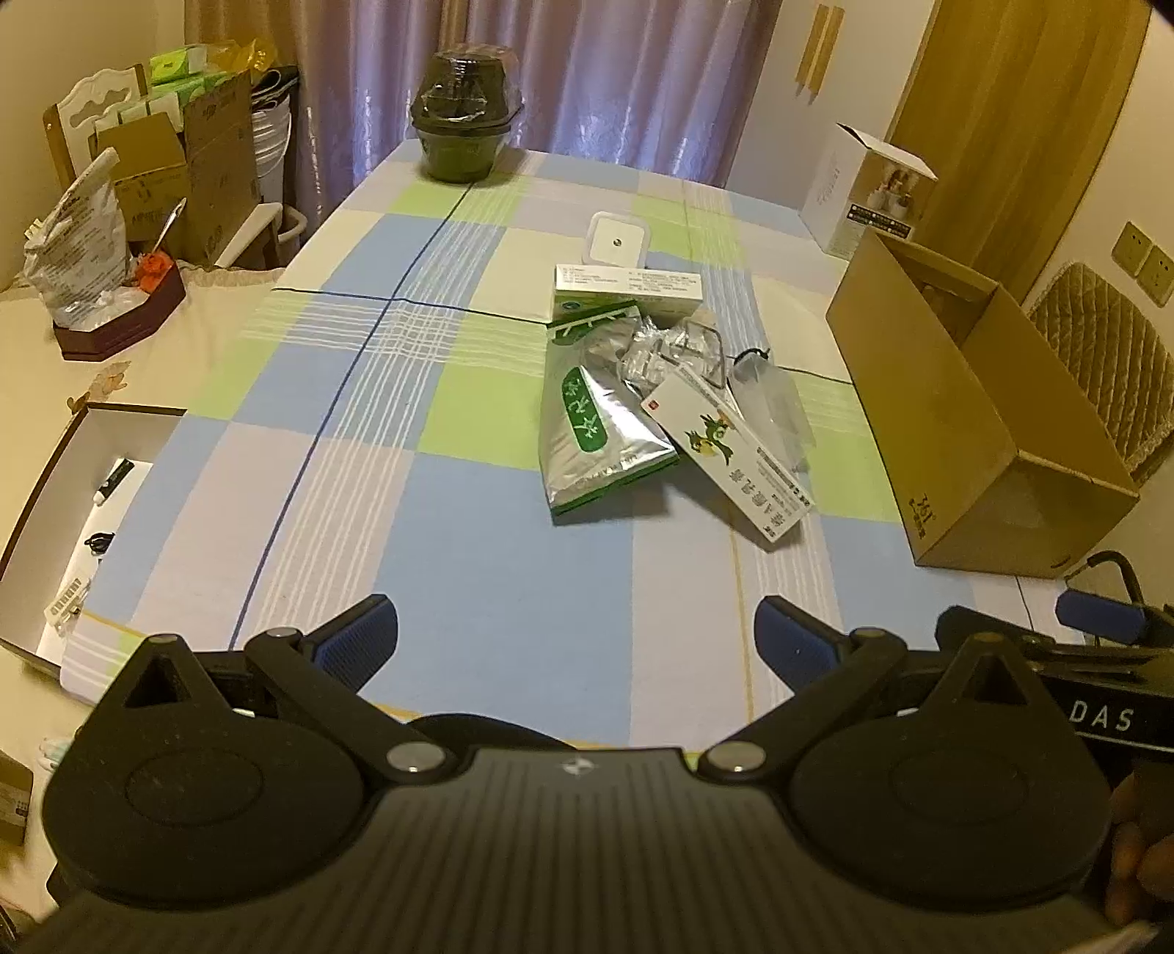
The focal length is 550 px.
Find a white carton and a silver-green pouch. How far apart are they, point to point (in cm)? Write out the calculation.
White carton: at (711, 432), depth ≈ 33.5 cm
Silver-green pouch: at (596, 439), depth ≈ 34.0 cm
Gap in the image plane ≈ 7.1 cm
Depth gap = 34.0 - 33.5 = 0.5 cm
Distance = √(gap in the image plane² + depth gap²) = √(7.1² + 0.5²) = 7.1 cm
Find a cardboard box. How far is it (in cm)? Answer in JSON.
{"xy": [1009, 475], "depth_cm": 27.9}
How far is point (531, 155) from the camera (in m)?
0.743
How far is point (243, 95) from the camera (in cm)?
92.1
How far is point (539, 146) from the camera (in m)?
1.484
